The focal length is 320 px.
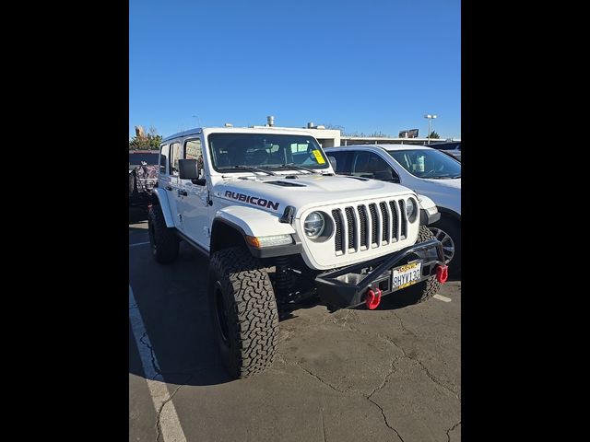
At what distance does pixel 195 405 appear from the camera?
2.21 metres

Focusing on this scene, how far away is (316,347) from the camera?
2.89 meters

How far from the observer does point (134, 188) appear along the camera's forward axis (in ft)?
26.9

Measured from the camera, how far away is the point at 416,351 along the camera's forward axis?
2809 mm

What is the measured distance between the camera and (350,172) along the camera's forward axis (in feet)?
19.5

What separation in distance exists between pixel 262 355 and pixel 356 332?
3.74ft

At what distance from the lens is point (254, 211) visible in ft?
8.55

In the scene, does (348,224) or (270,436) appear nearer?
(270,436)

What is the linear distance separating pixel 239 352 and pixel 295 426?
596 millimetres

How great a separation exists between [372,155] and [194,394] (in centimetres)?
469

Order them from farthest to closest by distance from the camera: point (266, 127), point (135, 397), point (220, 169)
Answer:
point (266, 127), point (220, 169), point (135, 397)

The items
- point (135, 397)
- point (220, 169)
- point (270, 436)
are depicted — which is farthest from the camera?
point (220, 169)

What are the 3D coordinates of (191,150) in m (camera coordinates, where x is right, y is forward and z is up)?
(-1.25, 3.93, 0.85)

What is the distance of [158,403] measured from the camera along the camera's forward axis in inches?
88.3

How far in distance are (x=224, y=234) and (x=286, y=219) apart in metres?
0.82

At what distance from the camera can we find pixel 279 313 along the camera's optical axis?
267 centimetres

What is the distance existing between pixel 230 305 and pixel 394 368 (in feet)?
4.59

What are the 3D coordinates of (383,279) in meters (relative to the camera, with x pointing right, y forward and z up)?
(0.64, 2.33, -0.42)

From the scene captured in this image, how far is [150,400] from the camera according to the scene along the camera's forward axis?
89.8 inches

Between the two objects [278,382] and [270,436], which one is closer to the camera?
[270,436]

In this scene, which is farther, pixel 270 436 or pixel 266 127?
pixel 266 127

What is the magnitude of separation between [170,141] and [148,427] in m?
3.76

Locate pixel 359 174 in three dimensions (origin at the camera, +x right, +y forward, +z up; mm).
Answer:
(1144, 5719, 819)
